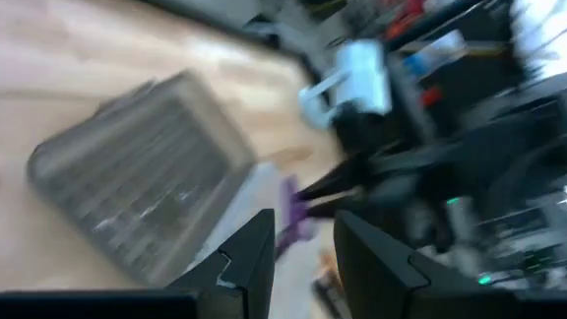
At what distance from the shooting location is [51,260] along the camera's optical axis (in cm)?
21.0

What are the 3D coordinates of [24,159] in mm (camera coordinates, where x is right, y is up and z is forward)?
(-186, 0, 222)

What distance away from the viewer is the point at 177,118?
1.206 ft

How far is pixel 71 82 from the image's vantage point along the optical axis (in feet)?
0.918

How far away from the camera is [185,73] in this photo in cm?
42.0

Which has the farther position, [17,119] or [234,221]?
[234,221]

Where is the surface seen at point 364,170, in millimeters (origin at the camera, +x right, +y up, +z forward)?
(79, -11, 313)

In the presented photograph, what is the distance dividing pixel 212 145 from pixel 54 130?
177 millimetres

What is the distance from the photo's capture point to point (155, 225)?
28.2cm

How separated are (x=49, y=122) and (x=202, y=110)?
0.189 meters

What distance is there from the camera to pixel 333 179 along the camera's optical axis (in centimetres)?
33.0

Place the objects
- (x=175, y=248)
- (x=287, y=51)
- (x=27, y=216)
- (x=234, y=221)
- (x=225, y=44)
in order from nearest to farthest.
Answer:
(x=27, y=216), (x=175, y=248), (x=234, y=221), (x=225, y=44), (x=287, y=51)

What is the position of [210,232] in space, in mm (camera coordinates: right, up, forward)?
(-78, -78, 334)

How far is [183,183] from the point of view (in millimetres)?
330

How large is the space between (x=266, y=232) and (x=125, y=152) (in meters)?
0.250

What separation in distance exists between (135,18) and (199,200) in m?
0.238

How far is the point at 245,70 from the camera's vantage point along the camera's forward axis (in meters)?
0.579

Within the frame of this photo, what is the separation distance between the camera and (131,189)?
278 mm

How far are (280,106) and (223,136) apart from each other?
0.761 feet

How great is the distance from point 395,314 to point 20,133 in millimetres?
276

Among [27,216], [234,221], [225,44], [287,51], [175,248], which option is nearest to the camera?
[27,216]

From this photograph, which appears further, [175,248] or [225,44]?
[225,44]

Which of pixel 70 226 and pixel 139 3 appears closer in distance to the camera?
pixel 70 226
